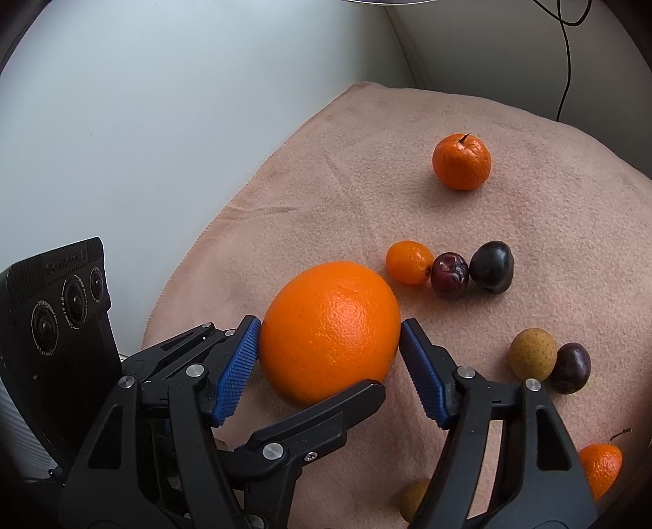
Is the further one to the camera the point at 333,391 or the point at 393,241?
the point at 393,241

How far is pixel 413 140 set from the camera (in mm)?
191

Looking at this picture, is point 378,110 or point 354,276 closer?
point 354,276

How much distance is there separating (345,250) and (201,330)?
0.111 m

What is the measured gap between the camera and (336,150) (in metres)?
0.228

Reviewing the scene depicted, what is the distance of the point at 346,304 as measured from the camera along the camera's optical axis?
3.80 inches

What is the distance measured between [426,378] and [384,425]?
5.1 cm

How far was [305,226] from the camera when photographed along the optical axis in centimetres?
19.9

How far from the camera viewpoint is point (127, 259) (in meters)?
0.196

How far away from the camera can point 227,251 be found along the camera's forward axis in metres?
0.227

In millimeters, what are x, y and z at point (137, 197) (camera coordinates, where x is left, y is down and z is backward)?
(180, -56, -183)

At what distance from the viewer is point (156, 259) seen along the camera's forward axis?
221mm

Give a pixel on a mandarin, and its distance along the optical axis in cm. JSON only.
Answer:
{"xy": [461, 163], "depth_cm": 13.0}

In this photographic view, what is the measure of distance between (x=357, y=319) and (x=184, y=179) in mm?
216

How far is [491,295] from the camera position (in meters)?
0.114

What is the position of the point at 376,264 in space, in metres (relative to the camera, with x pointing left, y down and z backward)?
(-0.030, 0.005, -0.154)

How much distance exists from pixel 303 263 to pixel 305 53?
0.809 ft

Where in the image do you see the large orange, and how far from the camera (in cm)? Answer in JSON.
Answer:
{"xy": [330, 334], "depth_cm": 9.1}

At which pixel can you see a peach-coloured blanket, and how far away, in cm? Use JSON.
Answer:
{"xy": [326, 195], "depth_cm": 20.3}
